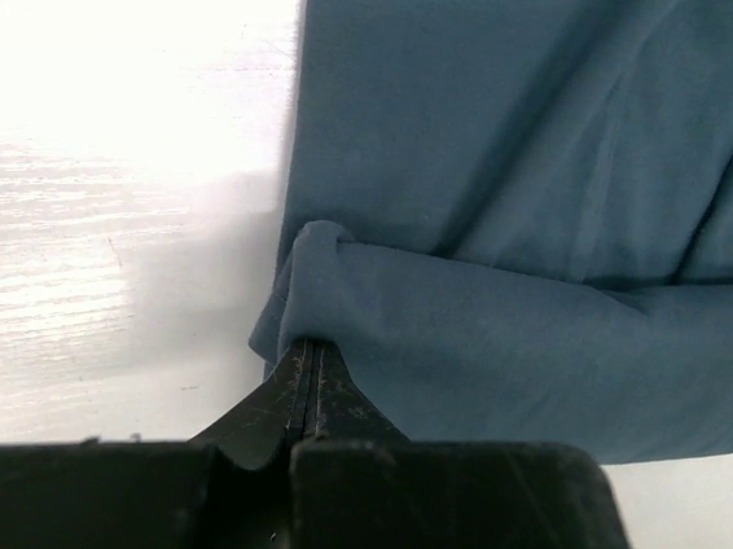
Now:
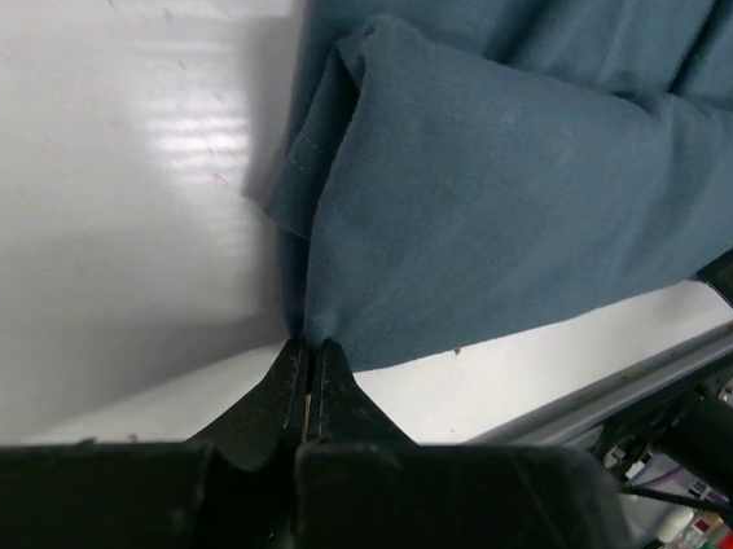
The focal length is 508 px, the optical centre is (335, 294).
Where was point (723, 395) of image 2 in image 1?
out of view
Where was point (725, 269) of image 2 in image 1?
moved
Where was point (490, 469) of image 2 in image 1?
on the gripper
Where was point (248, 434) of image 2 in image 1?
on the gripper
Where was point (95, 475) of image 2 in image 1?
on the gripper
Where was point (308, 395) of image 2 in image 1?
on the gripper
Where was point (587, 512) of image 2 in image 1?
on the gripper
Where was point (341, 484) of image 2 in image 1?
on the gripper
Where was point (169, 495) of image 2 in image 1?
on the gripper
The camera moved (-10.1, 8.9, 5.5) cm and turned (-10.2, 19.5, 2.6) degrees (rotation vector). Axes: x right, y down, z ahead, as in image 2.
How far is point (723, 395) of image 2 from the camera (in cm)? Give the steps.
In image 1: out of view, so can't triangulate
Estimated depth ≈ 46.8 cm
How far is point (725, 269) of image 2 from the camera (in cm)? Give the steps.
In image 1: it moved, so can't triangulate
Estimated depth ≈ 24.8 cm
